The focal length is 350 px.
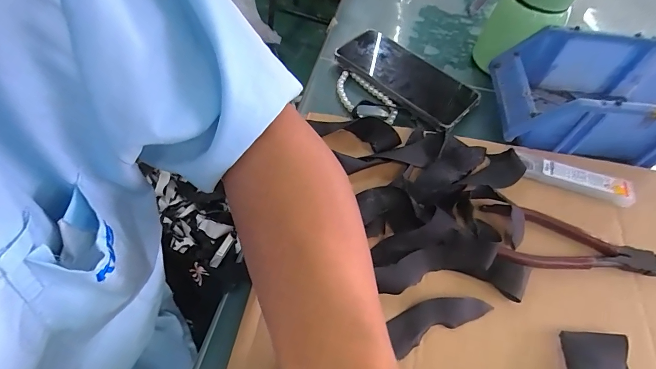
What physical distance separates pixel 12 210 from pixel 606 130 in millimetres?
441

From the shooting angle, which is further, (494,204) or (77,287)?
(494,204)

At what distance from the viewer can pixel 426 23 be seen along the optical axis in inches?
19.78

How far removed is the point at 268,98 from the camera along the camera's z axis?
189mm

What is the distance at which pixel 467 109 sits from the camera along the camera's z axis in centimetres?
38.5

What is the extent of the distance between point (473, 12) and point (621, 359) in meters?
0.505

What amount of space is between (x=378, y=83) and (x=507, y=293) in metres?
0.249

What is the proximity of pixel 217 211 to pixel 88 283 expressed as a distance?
93.6 cm

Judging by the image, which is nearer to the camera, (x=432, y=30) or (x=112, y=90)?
(x=112, y=90)

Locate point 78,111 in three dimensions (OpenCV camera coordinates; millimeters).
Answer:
(-112, -33, 156)

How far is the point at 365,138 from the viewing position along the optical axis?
33.9 centimetres

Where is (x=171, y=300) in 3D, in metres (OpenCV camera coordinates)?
(-0.178, 0.132, 0.395)

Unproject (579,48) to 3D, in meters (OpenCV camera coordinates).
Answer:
(0.275, -0.148, 0.378)

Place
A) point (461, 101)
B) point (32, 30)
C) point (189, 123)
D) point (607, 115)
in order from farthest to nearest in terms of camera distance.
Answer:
point (461, 101), point (607, 115), point (189, 123), point (32, 30)

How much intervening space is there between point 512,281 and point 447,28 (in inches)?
14.76

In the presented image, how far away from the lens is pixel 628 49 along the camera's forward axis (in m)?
0.373

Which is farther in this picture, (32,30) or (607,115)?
(607,115)

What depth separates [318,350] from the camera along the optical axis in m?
0.151

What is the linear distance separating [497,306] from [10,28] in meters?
0.316

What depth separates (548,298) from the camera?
0.267 meters

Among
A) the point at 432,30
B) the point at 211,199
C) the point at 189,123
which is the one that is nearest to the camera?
the point at 189,123

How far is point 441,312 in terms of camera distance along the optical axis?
10.04 inches

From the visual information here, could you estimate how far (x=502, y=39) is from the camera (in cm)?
43.5
